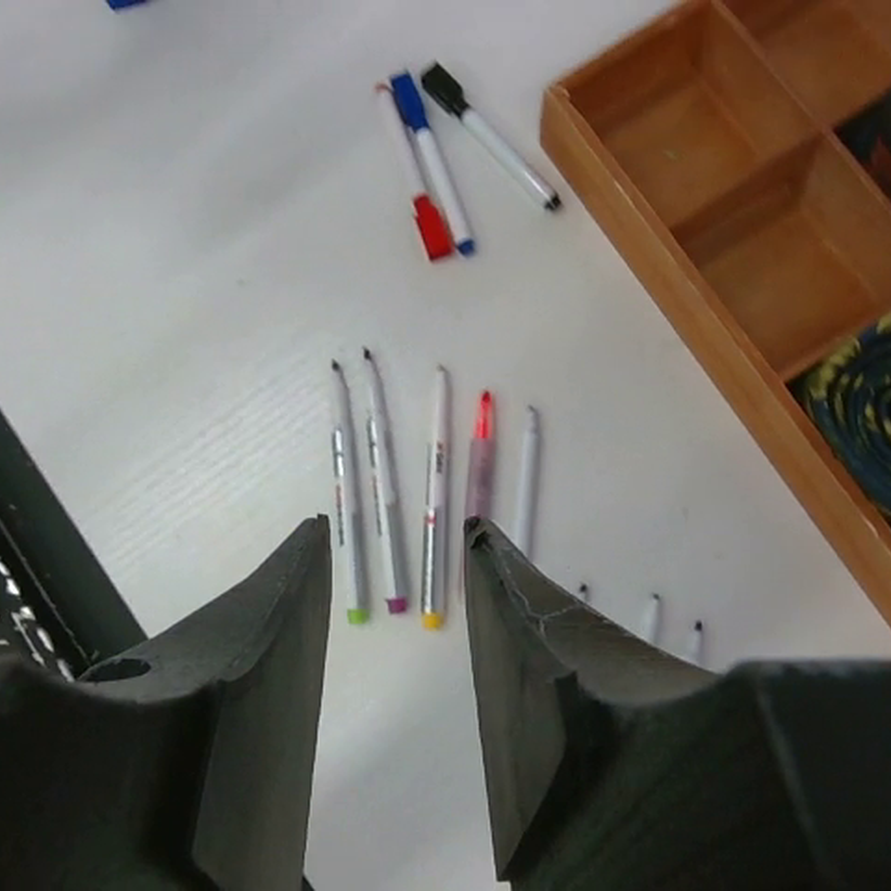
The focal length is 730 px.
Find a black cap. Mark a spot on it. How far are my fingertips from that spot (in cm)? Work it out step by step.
Where the fingertips would meet: pixel (397, 529), depth ~ 14.9 cm
Black cap: pixel (437, 82), depth ~ 38.4 cm
Forward = object depth - fingertip depth = 38.4 - 14.9 = 23.5 cm
Right of the fingertips ~ 1.8 cm
Down from the fingertips ~ -21.1 cm
Straight-line distance = sqrt(forward**2 + right**2 + down**2) = sqrt(23.5**2 + 1.8**2 + (-21.1)**2) = 31.6 cm
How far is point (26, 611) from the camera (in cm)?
38.1
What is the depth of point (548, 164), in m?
0.381
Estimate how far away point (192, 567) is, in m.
0.375
